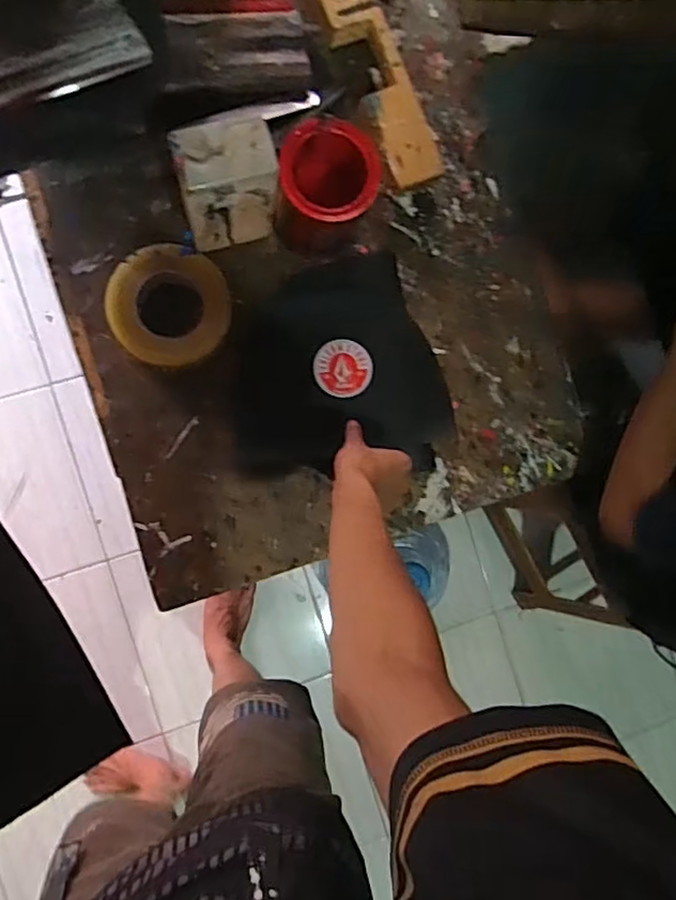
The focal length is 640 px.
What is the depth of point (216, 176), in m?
0.667
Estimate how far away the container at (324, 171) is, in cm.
75.4
